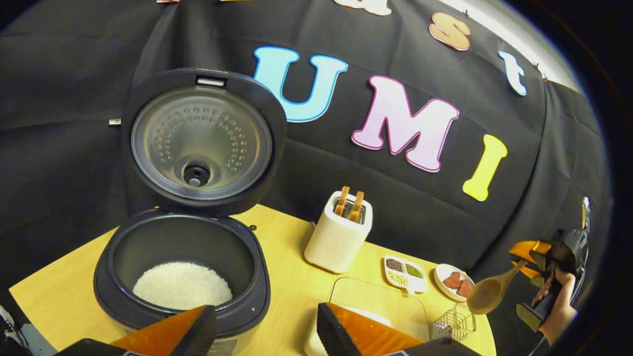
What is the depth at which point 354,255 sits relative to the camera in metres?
0.539

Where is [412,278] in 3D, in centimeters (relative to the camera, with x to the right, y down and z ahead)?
(31.4, 33.0, 59.6)

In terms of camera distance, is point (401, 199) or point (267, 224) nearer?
point (267, 224)

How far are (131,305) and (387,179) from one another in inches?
31.91

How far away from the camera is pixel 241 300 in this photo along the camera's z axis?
0.696 feet

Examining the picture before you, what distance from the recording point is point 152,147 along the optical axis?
0.262m

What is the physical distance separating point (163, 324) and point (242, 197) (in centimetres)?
27.9

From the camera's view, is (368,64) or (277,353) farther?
(368,64)

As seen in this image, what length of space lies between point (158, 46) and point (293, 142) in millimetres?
743

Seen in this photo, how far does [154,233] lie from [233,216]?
0.364 metres

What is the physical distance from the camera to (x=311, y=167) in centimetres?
79.7

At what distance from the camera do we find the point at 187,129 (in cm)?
26.7

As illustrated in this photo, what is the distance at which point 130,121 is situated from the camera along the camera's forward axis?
8.38 inches

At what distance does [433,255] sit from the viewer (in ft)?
2.800

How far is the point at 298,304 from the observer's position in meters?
0.401

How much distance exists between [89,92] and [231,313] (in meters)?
0.888

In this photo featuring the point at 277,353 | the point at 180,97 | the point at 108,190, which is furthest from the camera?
the point at 108,190

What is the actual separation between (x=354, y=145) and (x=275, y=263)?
0.511 m

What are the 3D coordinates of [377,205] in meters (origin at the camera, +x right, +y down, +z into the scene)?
(0.226, 0.107, 0.820)

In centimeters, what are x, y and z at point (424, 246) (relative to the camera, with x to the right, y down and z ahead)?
(47.1, 30.2, 84.7)

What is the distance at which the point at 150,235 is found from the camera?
0.889 ft

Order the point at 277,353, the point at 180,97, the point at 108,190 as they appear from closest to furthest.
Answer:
the point at 180,97
the point at 277,353
the point at 108,190
